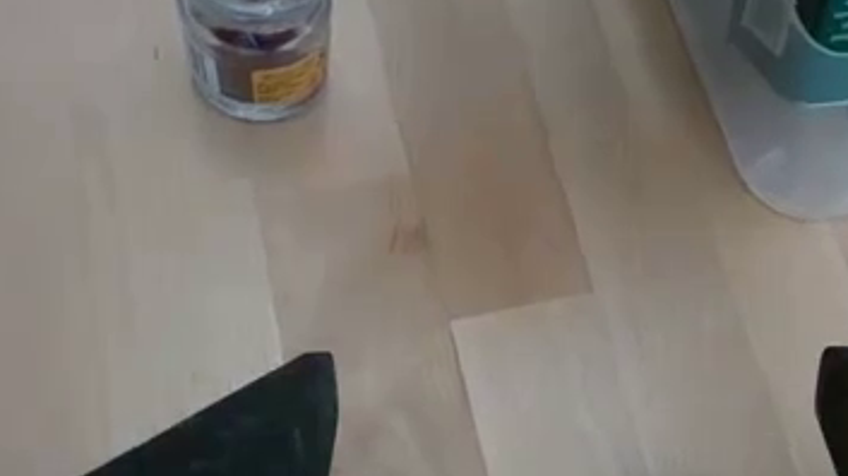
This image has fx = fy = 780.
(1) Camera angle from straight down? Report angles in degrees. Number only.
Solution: 24
